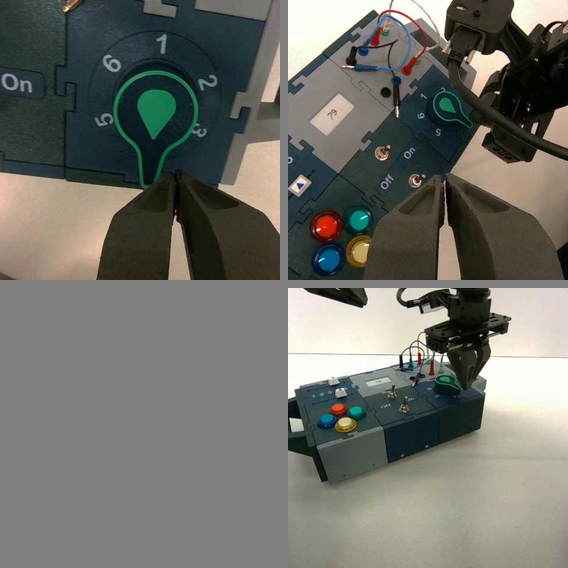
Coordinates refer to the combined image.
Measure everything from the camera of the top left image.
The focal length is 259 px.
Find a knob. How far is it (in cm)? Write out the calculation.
Pixel: (155, 113)
Endpoints: (122, 137), (198, 105)
Size in pixels = √((198 − 122)² + (137 − 105)²) = 82 px
Real size ≈ 4.1 cm
Depth = focal length × real size ÷ size in pixels = 259 × 4.1 ÷ 82 = 12.9 cm
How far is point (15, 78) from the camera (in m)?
0.14
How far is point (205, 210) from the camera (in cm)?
8.6
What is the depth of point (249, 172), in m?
0.27
